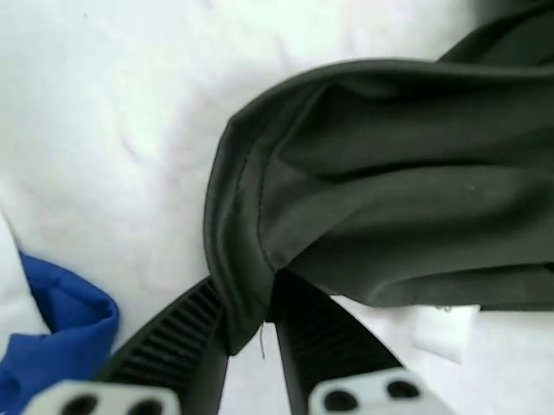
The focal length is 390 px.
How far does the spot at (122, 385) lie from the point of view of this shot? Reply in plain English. Looking through the camera, the spot at (122, 385) is about 77 mm away.
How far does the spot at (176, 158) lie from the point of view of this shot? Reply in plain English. Looking through the camera, the spot at (176, 158) is about 119 mm away.
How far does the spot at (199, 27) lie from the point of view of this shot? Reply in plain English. Looking through the camera, the spot at (199, 27) is about 109 mm away.
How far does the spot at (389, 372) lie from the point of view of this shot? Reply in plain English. Looking through the camera, the spot at (389, 372) is about 77 mm away.
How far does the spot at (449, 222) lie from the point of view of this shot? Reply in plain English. Looking through the camera, the spot at (449, 222) is about 109 mm away.
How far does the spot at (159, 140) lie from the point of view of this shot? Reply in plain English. Looking through the camera, the spot at (159, 140) is about 118 mm away.
